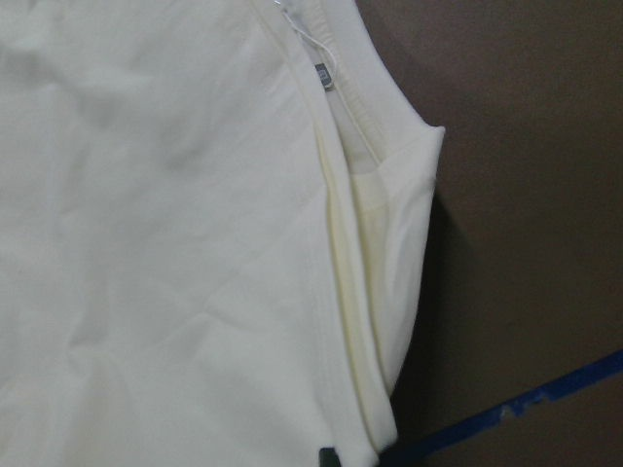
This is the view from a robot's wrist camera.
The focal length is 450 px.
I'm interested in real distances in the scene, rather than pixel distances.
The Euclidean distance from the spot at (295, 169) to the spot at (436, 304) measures 10 cm.
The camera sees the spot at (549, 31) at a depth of 22 cm.
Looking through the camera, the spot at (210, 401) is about 24 cm away.
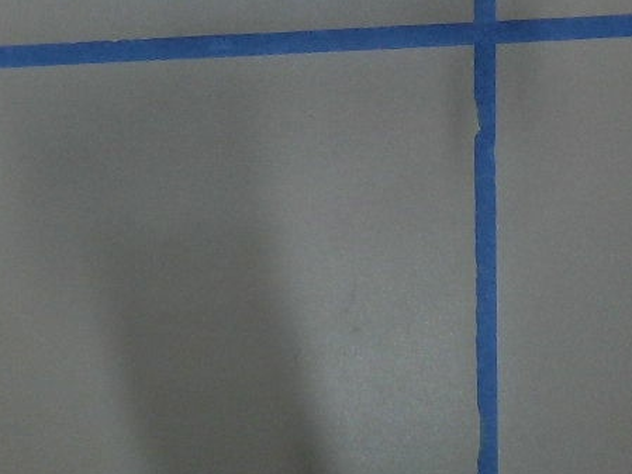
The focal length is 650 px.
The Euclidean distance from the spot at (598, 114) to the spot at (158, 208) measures 21 cm.
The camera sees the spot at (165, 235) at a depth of 32 cm.
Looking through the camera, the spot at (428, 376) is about 32 cm away.
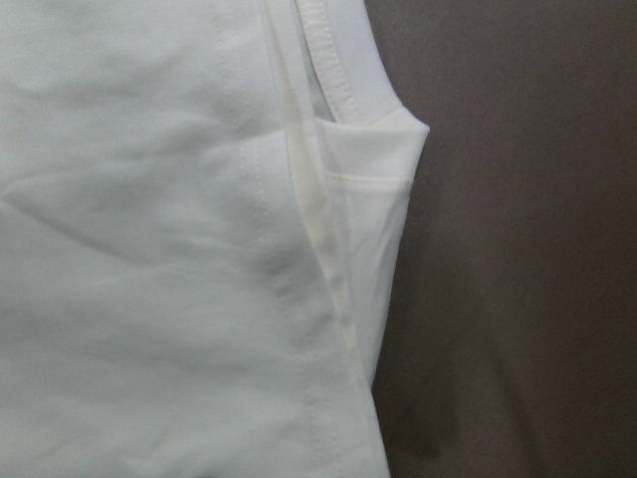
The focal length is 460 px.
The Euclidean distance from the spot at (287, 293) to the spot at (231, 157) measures 6 cm.
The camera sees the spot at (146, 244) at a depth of 18 cm.
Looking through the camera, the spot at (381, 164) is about 18 cm away.
